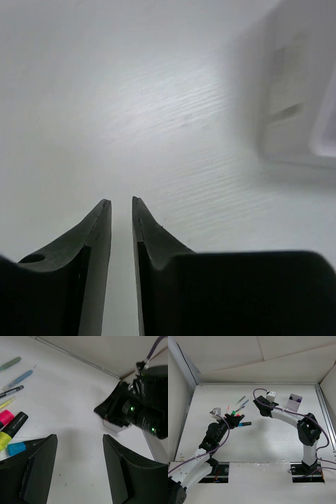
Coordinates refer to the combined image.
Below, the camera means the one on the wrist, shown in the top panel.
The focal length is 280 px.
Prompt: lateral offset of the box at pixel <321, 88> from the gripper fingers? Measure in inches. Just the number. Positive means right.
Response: 5.2

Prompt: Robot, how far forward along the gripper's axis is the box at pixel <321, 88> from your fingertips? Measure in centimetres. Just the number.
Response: 7.7

